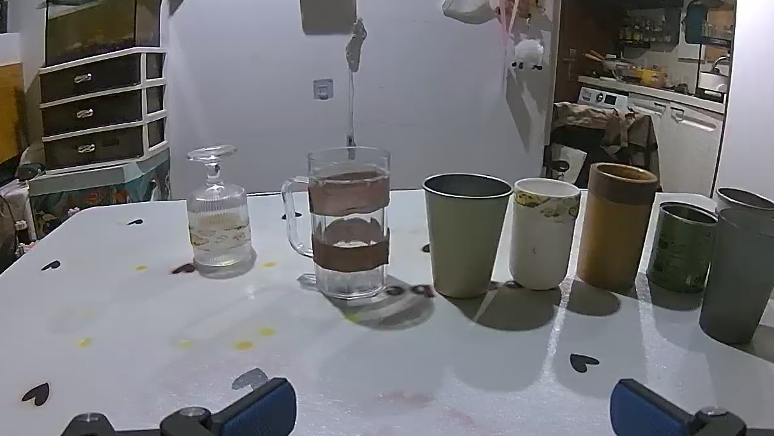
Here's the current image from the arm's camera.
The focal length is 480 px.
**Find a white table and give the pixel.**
(391,419)

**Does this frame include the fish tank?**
yes

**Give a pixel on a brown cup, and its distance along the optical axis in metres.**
(617,224), 0.451 meters

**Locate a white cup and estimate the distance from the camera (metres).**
(544,234), 0.434 meters

